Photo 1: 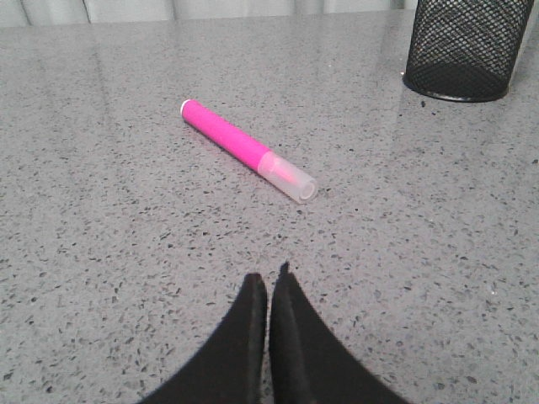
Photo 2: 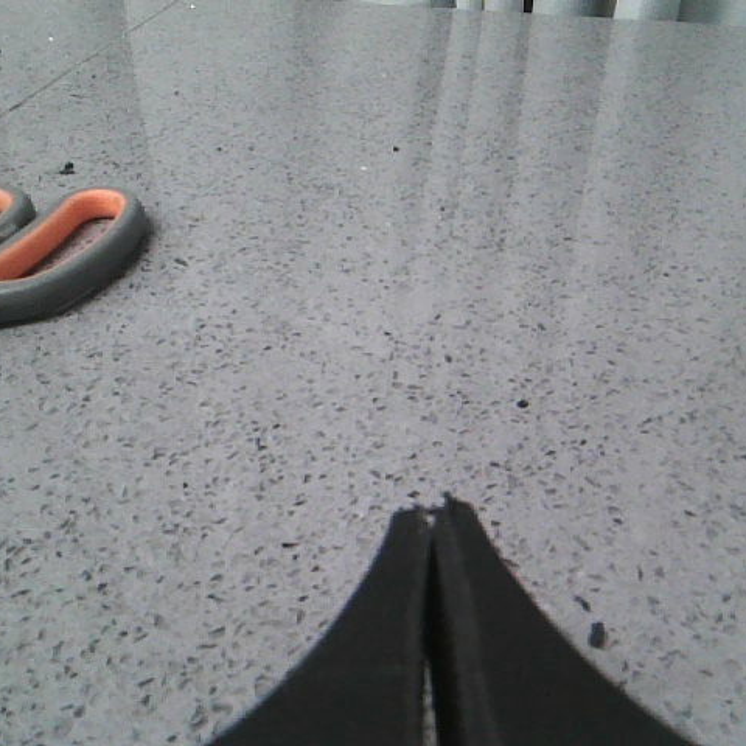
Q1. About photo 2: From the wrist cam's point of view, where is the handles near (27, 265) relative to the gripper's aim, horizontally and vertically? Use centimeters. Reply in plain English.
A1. Move the gripper 13.0 cm left and 1.2 cm up.

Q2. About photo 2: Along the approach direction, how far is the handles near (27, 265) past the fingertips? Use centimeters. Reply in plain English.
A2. Something like 14.4 cm.

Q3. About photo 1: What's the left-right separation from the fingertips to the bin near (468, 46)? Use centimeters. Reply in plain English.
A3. 14.8 cm right, approximately.

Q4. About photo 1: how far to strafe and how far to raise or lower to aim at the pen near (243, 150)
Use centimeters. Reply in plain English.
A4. Jog 1.3 cm left and 0.5 cm up.

